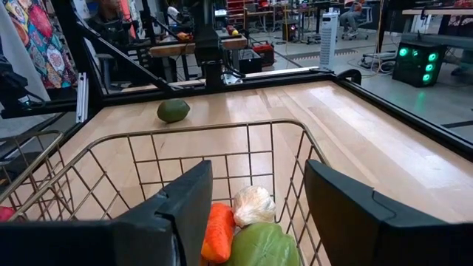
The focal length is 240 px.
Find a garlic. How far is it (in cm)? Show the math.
Pixel: (254, 205)
Endpoints: (233, 209), (274, 201)
Span in pixels = sqrt((274 - 233)^2 + (209 - 201)^2) = 42 px
True span: about 4.1 cm
Distance = focal length * true span / span in pixels = 240 * 4.1 / 42 = 23.4 cm
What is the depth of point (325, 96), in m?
0.66
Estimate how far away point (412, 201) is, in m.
0.30
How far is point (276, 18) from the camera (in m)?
4.16
